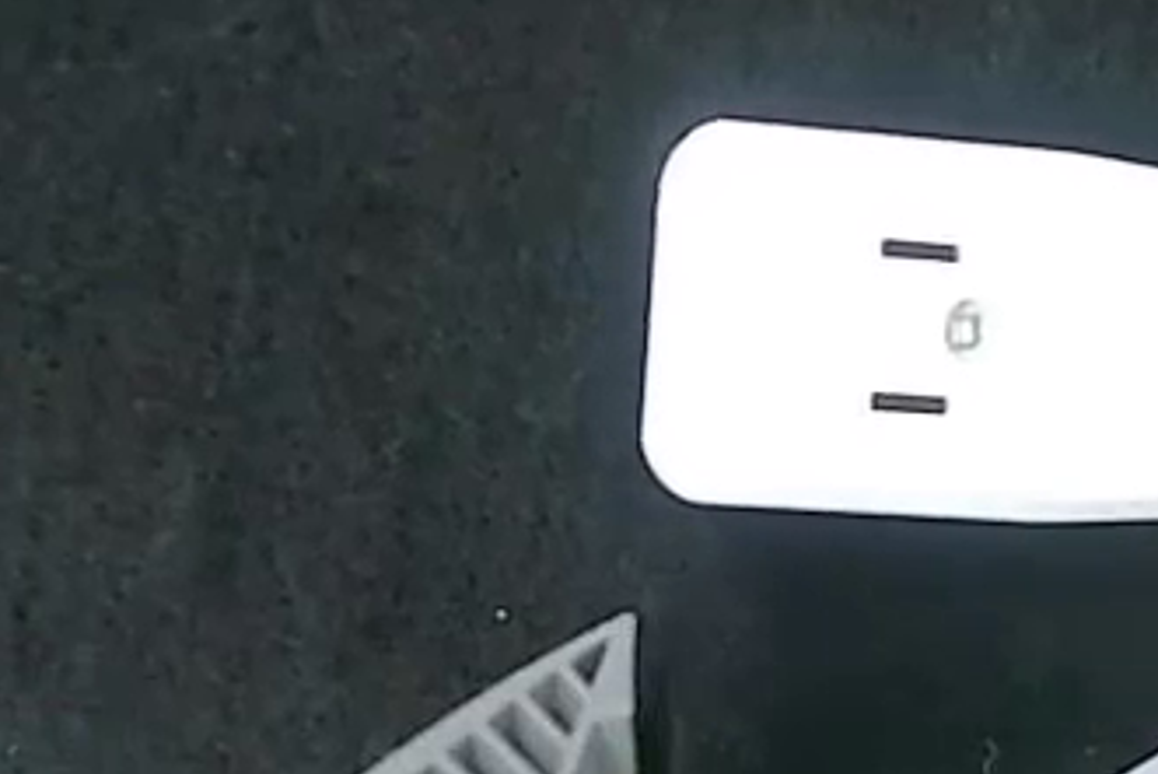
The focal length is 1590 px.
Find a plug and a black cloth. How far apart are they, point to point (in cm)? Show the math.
Plug: at (918, 327), depth ≈ 12.3 cm
Black cloth: at (201, 5), depth ≈ 14.1 cm
Offset in the image plane ≈ 6.8 cm
Depth offset = 14.1 - 12.3 = 1.8 cm
Distance = √(offset in the image plane² + depth offset²) = √(6.8² + 1.8²) = 7.0 cm
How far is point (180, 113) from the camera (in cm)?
14.2
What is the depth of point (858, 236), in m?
0.122
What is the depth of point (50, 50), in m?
0.141
